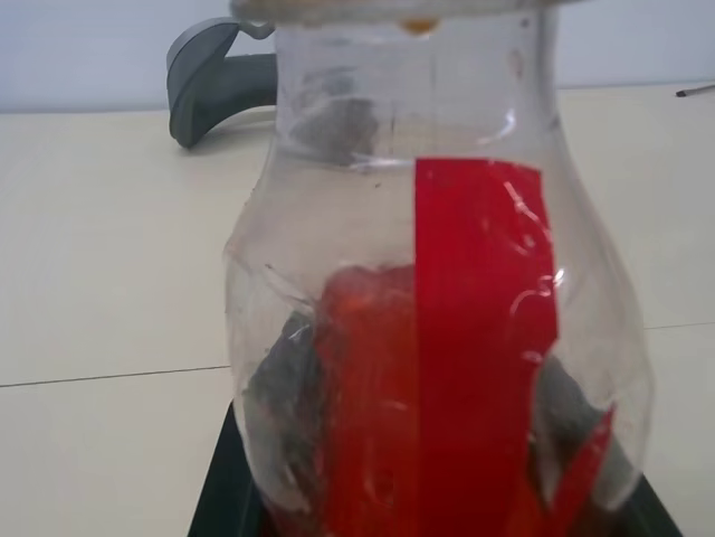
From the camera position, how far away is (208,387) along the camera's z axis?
187 millimetres

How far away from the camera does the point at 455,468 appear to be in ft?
0.200

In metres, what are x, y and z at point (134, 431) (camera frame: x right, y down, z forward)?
(-0.088, 0.064, 0.172)

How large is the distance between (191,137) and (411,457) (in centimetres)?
36.6

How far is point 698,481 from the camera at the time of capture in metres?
0.150

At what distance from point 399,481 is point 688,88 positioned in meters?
0.666

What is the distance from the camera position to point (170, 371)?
19.6 cm

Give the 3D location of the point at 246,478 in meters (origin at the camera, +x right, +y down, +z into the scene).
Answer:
(-0.015, 0.027, 0.057)

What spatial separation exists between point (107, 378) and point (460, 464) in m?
0.183

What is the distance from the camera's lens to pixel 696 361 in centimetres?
19.1

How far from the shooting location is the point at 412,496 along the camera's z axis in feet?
0.185

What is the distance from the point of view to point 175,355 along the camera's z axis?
203mm

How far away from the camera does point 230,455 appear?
2.51 inches

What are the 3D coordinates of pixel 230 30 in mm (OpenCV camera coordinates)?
(-99, -184, 340)

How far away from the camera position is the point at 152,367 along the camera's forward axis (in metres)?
0.198
